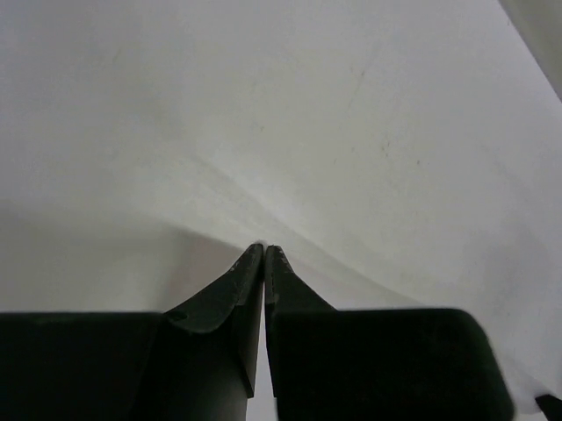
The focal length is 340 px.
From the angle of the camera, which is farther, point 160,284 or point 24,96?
point 160,284

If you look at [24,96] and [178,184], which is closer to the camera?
[24,96]

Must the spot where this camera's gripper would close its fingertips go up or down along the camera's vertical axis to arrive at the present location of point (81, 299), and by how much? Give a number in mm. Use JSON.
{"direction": "down", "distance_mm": 27}

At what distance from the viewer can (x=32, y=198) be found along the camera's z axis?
161 mm

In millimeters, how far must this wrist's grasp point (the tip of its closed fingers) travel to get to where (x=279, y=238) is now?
81

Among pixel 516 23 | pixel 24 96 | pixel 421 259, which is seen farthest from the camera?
pixel 516 23

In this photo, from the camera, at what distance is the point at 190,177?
197 millimetres

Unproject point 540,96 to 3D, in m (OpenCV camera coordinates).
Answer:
(0.306, -0.137, 0.390)

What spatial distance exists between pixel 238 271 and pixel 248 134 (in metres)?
0.124

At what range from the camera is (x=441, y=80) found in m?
0.301

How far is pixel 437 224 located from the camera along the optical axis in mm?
312

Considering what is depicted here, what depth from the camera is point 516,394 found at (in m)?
0.411

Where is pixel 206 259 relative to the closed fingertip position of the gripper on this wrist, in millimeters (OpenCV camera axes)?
(-36, 10, 56)

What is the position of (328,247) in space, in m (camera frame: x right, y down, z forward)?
(0.040, 0.024, 0.251)

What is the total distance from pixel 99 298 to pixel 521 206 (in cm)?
42.9

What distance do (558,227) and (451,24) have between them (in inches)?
12.06

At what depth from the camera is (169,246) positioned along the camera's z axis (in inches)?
7.64

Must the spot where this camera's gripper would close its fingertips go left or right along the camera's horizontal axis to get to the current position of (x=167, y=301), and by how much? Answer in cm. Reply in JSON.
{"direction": "left", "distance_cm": 5.7}

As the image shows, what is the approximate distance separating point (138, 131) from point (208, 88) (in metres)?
0.048

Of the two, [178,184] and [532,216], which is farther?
[532,216]

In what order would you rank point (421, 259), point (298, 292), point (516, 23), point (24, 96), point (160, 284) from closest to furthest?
point (298, 292) → point (24, 96) → point (160, 284) → point (421, 259) → point (516, 23)

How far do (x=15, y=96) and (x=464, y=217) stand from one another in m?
0.358

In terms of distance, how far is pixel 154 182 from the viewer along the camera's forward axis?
0.616 feet

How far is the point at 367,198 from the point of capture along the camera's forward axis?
0.267 m

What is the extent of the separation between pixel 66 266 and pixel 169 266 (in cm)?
5.1

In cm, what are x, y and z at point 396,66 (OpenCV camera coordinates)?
(9.8, -12.0, 27.3)

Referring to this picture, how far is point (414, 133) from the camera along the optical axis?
0.946 ft
